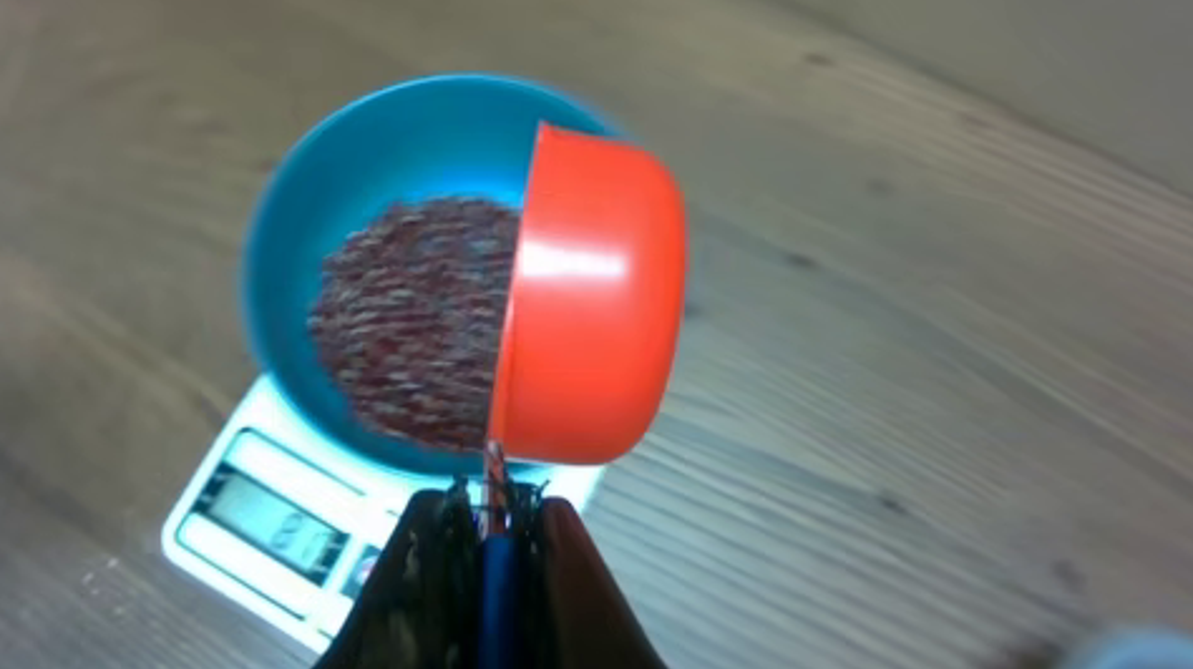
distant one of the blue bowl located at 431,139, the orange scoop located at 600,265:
The blue bowl
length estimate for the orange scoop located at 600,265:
0.06 m
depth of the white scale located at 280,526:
0.35 m
